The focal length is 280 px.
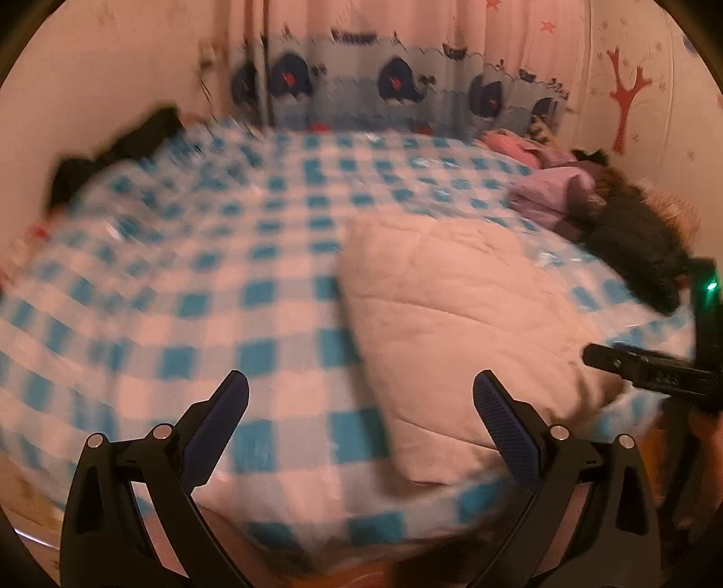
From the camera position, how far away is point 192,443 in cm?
6.3

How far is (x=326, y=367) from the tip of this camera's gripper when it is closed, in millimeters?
189

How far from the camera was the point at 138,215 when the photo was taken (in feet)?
1.59

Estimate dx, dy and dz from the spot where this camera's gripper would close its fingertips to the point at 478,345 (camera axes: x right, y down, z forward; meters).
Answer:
(0.091, 0.003, 0.064)

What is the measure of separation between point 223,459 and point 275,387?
102mm

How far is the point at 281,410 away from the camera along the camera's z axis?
266 mm

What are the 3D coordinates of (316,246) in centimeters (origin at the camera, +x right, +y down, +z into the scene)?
(-7.4, -8.7, 49.8)

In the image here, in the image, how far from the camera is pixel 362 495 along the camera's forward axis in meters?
0.21

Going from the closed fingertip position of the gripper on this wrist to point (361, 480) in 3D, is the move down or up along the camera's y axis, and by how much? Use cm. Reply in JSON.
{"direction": "down", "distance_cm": 13.7}

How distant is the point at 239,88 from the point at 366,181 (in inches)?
29.24

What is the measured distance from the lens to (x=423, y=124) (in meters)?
1.06

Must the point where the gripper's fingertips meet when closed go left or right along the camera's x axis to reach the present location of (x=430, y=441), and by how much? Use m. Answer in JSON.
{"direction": "right", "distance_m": 0.049}

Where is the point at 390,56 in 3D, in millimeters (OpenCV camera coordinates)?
(133, -970, 822)

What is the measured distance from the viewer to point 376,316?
0.854ft

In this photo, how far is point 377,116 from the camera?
3.316ft

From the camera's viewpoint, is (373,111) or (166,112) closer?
(166,112)

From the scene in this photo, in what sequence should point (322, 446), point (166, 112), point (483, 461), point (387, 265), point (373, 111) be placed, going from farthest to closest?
1. point (373, 111)
2. point (166, 112)
3. point (387, 265)
4. point (322, 446)
5. point (483, 461)

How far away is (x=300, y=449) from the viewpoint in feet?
0.78

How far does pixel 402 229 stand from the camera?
305 millimetres

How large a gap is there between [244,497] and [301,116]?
1.23 metres

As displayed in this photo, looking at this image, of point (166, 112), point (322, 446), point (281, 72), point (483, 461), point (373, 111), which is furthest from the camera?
point (373, 111)

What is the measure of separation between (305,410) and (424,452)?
0.14m

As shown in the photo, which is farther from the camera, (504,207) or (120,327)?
(504,207)

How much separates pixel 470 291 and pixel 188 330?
357 mm

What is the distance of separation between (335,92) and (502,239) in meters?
1.00

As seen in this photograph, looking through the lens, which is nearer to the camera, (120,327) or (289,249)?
(120,327)

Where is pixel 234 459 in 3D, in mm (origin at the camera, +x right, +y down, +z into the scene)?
(-122, 163, 220)
